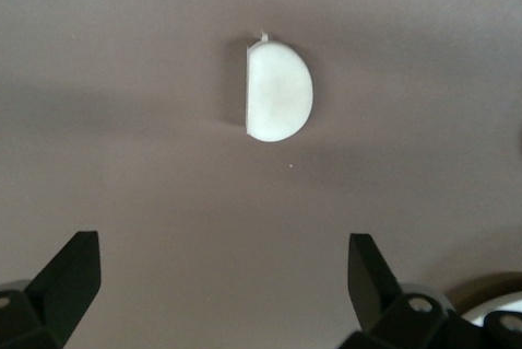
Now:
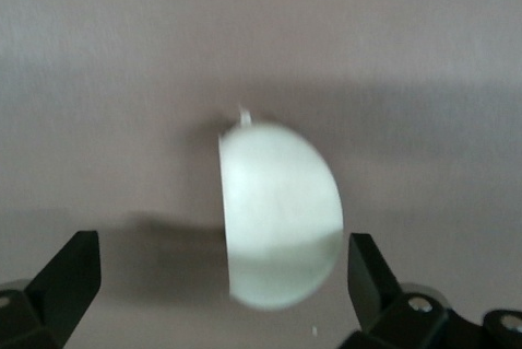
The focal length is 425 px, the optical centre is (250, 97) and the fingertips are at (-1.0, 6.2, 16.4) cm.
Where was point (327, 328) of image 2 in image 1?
[299, 166]
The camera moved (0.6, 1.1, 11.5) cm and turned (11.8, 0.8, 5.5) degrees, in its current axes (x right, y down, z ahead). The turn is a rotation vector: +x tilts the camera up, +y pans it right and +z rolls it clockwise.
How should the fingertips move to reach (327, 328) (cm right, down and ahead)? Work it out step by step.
In image 1: (299, 166)
Lens distortion: small
Corrected for the turn = (299, 166) rotated by (-11.8, -0.8, -5.5) degrees = (307, 255)
Parallax in y = 255 − 328 = -73 px
Pixels from centre = 255 − 97 = 158 px
Depth = (focal length × move down − pixels from centre × move ahead) / parallax = (425 × 1.1 − 158 × 11.5) / (-73) = (467.5 − 1817) / (-73) = -1349.5 / (-73) = 18.5 cm
Right of the camera ≈ 3.4 cm
Down from the camera ≈ 10.2 cm
From the fingertips = (right, down, depth) − fingertips = (3.4, 10.2, 18.5) − (-1.0, 6.2, 16.4) = (4.4, 4.0, 2.1) cm
Between the fingers? no
